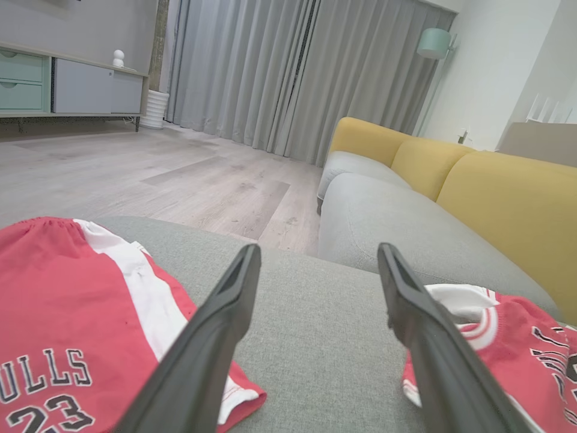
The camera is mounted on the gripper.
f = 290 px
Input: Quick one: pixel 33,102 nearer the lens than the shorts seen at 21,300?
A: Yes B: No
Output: B
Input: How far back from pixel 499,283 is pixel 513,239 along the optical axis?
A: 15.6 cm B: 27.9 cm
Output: B
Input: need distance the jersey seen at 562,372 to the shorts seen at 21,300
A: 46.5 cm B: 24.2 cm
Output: A
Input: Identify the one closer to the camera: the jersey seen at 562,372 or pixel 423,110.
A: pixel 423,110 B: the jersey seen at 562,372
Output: B
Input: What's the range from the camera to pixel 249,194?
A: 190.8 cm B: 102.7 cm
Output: A
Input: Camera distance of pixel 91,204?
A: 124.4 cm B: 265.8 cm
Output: A
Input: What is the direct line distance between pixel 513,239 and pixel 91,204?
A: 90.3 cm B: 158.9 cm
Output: B
